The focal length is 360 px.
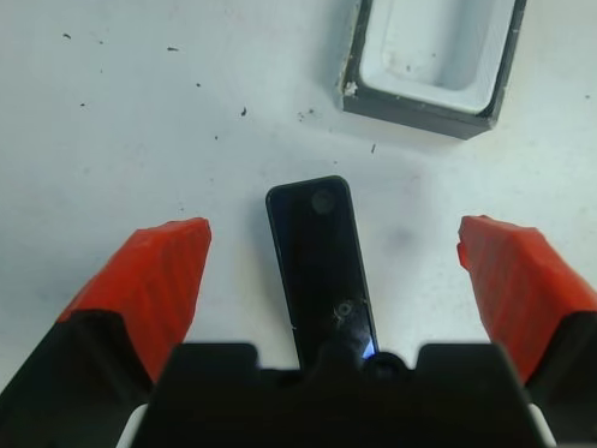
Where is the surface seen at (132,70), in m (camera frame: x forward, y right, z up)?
(0.134, -0.056, 0.052)

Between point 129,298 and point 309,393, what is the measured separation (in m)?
0.046

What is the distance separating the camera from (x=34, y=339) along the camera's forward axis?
0.137 metres

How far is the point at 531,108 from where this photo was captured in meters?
0.130

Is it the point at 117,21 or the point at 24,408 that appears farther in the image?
the point at 117,21

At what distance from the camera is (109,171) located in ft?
0.441

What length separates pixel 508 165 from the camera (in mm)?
130

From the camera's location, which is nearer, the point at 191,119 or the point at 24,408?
the point at 24,408

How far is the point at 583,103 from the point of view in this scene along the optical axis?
129 millimetres

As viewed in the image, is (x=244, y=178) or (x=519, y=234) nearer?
(x=519, y=234)

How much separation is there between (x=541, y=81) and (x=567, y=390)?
112mm

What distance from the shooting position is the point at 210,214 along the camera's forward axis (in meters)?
0.134

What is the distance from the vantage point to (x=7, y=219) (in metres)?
0.136

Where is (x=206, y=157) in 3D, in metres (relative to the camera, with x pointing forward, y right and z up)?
(0.133, -0.032, 0.023)

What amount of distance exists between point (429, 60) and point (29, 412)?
5.66 inches

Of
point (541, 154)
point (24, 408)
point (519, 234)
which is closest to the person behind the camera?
point (24, 408)

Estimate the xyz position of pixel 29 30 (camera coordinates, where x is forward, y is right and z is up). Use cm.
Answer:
(13.4, -9.1, 6.5)

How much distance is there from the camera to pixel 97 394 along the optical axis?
73 mm

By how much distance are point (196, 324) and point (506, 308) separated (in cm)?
10.5

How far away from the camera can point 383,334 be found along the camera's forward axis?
133 millimetres

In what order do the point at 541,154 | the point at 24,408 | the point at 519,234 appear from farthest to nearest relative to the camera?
the point at 541,154 > the point at 519,234 > the point at 24,408

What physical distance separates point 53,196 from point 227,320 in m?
0.074

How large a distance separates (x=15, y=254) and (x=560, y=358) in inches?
6.73
